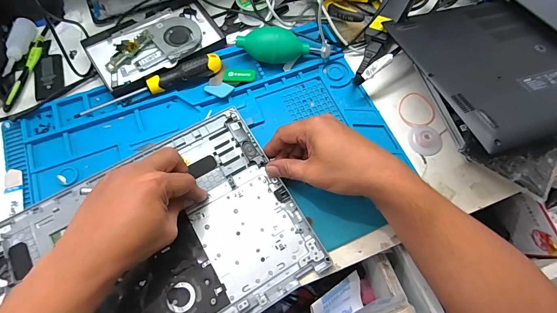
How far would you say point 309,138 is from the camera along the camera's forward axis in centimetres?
33.1

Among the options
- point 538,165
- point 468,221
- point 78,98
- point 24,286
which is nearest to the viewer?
point 24,286

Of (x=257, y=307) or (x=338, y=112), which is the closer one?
(x=257, y=307)

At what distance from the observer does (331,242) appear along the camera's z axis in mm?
373

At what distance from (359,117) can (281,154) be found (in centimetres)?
12.8

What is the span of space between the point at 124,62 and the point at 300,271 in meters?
0.368

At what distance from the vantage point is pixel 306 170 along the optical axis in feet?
1.098

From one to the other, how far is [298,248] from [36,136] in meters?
0.368

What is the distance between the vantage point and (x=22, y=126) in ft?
1.324

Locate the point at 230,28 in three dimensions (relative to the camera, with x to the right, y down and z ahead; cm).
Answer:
(-7.5, -20.0, 48.4)

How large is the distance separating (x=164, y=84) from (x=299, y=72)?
0.629 ft

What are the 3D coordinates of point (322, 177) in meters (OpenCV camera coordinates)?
(0.046, 0.022, 0.323)

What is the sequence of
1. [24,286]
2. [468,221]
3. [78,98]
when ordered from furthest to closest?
[78,98] > [468,221] > [24,286]

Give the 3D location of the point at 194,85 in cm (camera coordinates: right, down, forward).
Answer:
(-12.0, -10.2, 44.1)

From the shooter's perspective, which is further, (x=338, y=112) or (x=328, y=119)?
(x=338, y=112)

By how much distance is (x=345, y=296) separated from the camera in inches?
15.83

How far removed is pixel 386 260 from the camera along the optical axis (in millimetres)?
388

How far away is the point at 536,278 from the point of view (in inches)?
11.73

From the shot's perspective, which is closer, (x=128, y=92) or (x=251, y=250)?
(x=251, y=250)

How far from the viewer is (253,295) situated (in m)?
0.338

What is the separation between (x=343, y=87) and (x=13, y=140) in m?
0.446

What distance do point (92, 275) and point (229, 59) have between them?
33.1 centimetres

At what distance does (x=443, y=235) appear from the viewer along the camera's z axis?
11.79 inches
